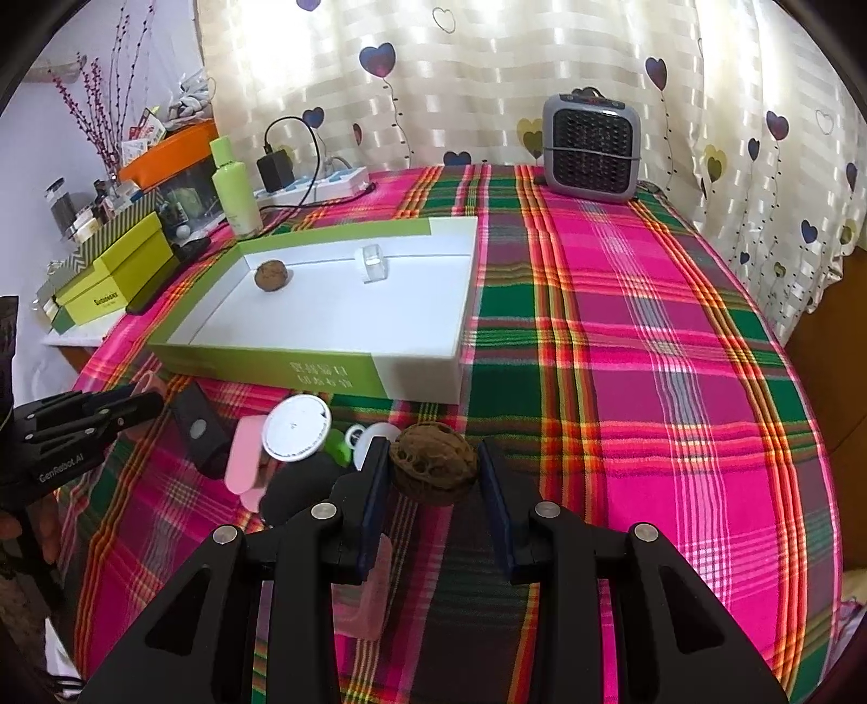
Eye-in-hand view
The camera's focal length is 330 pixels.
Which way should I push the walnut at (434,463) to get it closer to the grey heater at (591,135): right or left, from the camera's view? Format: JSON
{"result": "right"}
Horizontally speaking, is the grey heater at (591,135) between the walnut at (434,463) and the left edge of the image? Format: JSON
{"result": "no"}
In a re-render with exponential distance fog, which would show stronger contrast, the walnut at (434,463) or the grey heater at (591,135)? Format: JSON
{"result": "the walnut"}
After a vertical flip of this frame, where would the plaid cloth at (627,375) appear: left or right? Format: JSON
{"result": "right"}
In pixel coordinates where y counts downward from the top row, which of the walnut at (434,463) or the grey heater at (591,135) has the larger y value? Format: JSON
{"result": "the walnut"}
